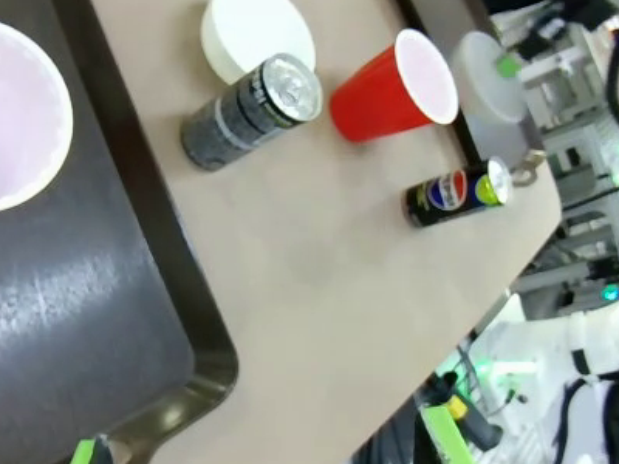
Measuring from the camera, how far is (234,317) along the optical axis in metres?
0.433

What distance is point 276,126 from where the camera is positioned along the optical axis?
0.379 meters

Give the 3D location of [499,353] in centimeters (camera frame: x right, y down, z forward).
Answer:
(34.6, 21.7, 96.4)

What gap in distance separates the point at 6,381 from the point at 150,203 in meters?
0.158

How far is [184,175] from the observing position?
1.412 ft

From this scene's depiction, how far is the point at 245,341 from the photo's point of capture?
435mm

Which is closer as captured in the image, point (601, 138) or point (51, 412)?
point (51, 412)

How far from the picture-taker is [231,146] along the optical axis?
408mm

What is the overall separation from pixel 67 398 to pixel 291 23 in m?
0.370

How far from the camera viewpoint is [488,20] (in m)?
0.930

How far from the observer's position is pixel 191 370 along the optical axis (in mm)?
392

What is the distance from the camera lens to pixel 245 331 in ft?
1.433

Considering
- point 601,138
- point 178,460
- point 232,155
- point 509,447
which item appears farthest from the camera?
point 601,138

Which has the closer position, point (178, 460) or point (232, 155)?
point (178, 460)

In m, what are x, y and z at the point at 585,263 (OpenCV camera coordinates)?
(1.417, 0.164, 2.639)

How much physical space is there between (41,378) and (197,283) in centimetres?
12.7

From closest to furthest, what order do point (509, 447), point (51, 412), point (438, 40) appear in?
point (51, 412)
point (438, 40)
point (509, 447)

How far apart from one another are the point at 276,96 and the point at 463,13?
0.698 meters

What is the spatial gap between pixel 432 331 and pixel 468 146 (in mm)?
281

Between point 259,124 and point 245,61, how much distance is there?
87 millimetres

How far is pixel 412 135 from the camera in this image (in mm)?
686

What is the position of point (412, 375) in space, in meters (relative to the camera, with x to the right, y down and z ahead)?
(0.112, 0.151, 0.580)

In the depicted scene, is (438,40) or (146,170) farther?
(438,40)
